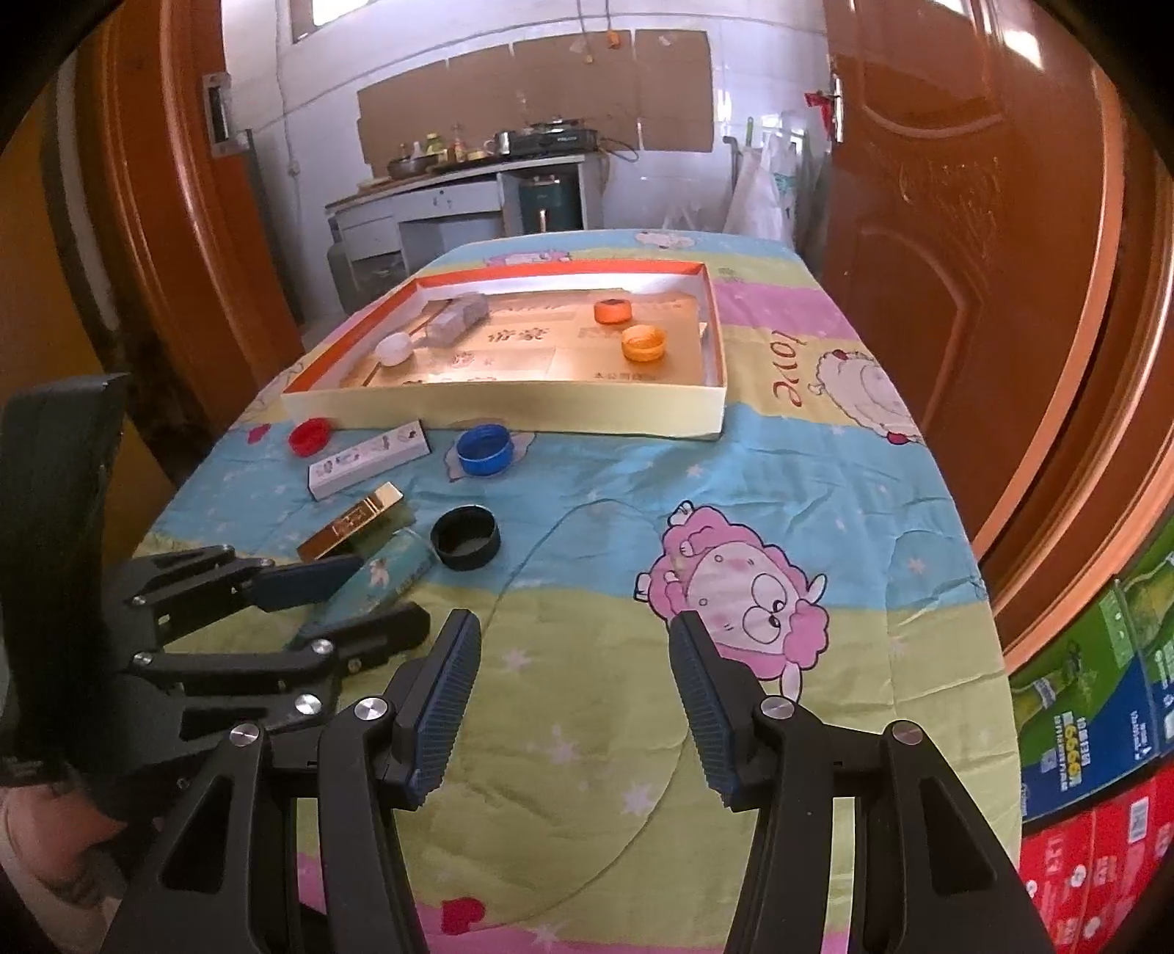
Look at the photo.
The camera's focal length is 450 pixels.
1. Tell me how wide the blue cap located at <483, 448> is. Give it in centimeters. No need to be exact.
About 3 cm.
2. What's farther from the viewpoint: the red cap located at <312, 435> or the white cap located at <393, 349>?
The white cap lies farther out.
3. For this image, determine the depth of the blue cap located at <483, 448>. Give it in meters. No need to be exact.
Close to 0.24 m.
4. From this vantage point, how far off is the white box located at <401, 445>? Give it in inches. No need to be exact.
I'd say 10 in.
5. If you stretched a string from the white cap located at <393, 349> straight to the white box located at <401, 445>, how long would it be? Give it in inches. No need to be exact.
Estimated: 5 in.
